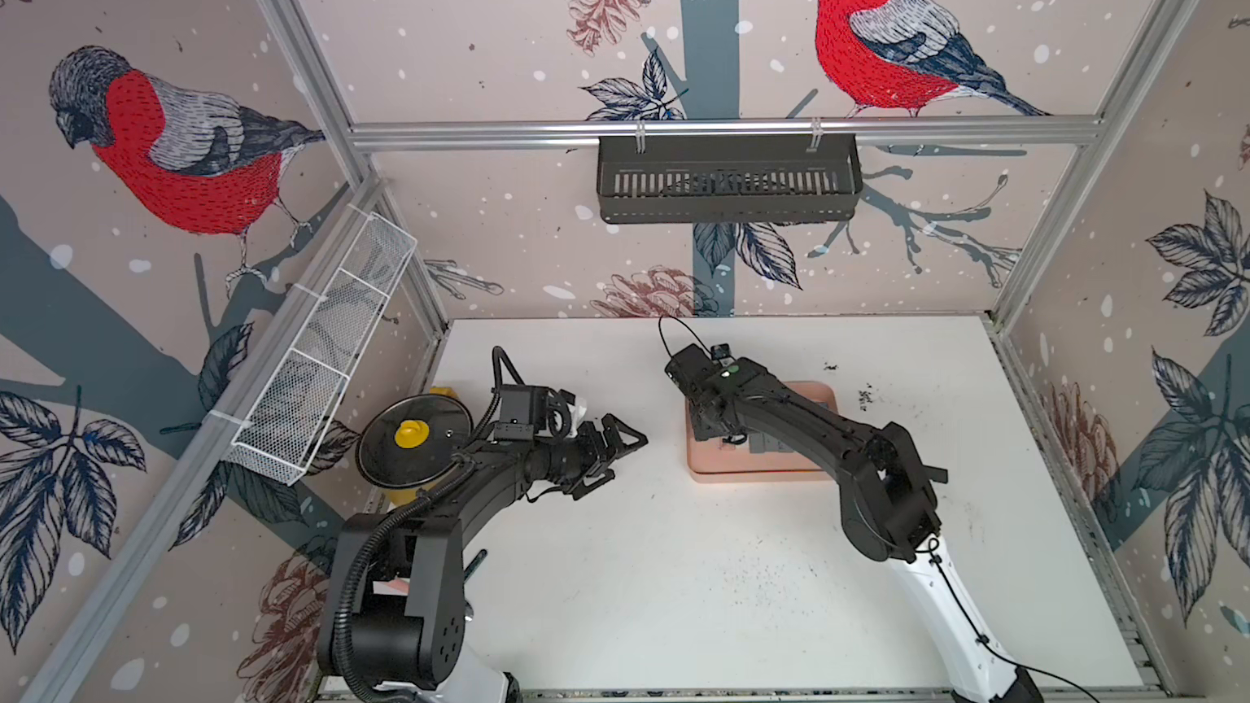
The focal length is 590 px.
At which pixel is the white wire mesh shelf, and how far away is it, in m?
(285, 430), 0.801 m
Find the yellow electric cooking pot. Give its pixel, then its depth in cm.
(408, 443), 88.4 cm
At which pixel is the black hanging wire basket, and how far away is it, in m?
(664, 184), 1.076 m
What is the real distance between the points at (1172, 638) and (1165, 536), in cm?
15.0
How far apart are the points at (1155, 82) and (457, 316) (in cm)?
126.9
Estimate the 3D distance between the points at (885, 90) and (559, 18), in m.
0.50
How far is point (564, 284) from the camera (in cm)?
121.7
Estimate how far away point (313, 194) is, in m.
0.95
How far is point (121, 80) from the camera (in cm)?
60.6
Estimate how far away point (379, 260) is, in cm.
108.6
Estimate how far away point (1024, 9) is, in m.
0.83
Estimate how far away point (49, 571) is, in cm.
52.8
